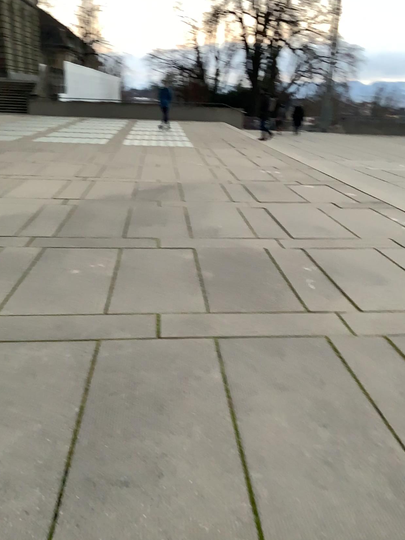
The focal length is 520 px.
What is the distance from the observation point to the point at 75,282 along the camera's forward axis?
13.8 ft

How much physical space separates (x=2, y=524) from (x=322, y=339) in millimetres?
2186

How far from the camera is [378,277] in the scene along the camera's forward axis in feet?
14.8

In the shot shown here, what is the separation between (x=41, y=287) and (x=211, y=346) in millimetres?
1612

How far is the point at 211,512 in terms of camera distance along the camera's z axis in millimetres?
1947

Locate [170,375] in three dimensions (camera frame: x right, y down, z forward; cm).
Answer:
(-18, 59, 290)

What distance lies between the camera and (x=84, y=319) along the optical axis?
3.58 m

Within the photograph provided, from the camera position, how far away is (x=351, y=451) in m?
2.31

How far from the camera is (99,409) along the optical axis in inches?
101

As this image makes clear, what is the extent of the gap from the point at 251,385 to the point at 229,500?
870 millimetres

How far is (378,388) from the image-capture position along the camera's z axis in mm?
2816

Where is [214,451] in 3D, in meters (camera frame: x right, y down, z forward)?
(0.05, 0.80, 2.28)

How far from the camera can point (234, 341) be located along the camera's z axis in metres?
3.34

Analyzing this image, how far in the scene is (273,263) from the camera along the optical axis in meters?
4.78

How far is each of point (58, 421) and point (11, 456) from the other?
28 centimetres

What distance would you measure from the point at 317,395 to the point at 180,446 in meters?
0.84

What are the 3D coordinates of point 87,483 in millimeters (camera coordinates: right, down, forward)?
(-458, 851, 2074)

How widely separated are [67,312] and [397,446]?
233cm
